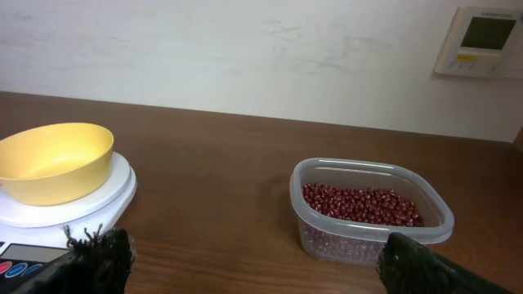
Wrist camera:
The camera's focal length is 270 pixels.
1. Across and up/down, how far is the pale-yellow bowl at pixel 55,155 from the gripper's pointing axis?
26.2 centimetres left and 7.9 centimetres down
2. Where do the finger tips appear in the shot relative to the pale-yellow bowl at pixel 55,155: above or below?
below
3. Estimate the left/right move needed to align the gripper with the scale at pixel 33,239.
22.2 centimetres left
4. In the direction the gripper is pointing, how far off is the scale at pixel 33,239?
12.4 centimetres
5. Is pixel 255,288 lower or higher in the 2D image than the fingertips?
lower
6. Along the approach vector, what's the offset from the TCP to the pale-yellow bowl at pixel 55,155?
22.7 centimetres
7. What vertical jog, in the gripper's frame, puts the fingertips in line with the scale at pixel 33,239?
12.0 centimetres down
